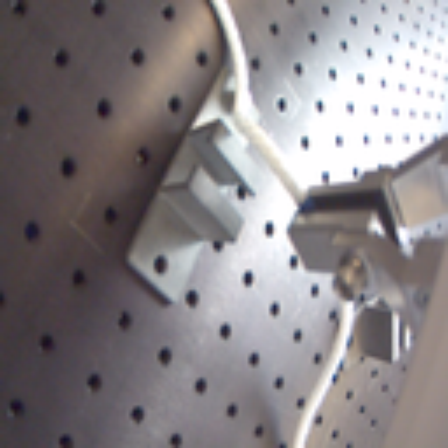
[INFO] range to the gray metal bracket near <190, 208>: 151 mm
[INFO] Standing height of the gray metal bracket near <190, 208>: 29 mm
